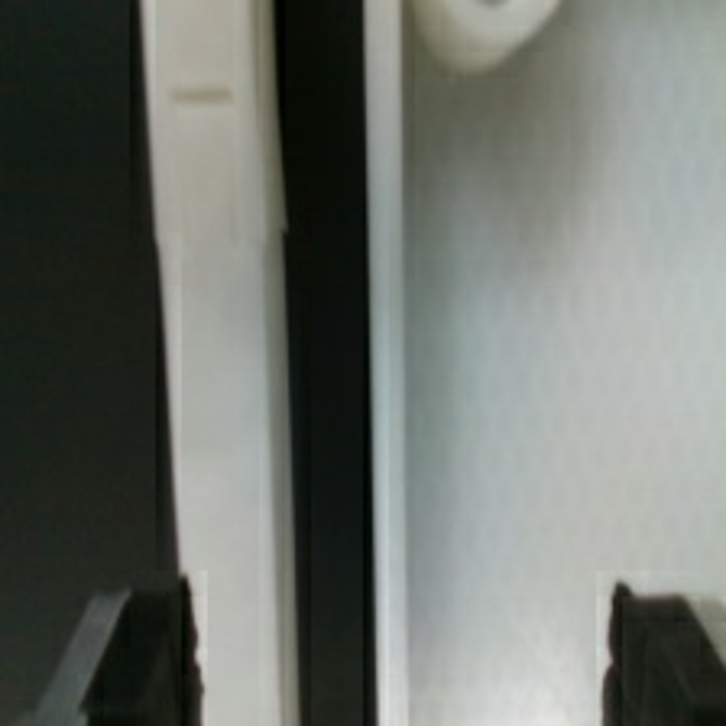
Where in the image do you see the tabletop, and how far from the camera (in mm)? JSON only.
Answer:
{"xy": [552, 358], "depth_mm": 134}

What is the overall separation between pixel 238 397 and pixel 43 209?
65 mm

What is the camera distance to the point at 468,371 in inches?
5.27

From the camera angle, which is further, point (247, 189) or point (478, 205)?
point (478, 205)

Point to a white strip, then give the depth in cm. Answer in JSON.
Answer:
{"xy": [212, 325], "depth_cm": 10.6}

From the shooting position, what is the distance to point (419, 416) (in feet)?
0.443

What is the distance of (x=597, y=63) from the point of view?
0.413 feet

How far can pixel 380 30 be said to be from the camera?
101 millimetres

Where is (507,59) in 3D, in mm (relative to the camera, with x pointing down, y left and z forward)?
(-41, -34, 126)

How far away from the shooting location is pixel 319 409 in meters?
0.137

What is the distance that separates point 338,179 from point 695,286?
93 mm

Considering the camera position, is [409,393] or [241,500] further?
[409,393]

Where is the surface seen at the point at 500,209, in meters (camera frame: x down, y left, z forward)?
(-0.021, -0.034, 0.129)

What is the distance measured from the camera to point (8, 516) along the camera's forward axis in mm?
140

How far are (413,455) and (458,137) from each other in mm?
47

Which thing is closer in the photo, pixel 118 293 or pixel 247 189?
pixel 247 189

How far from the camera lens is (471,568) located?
139 millimetres

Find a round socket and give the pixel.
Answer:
(487, 27)

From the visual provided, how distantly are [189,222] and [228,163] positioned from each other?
0.034ft

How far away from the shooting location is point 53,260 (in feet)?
0.434
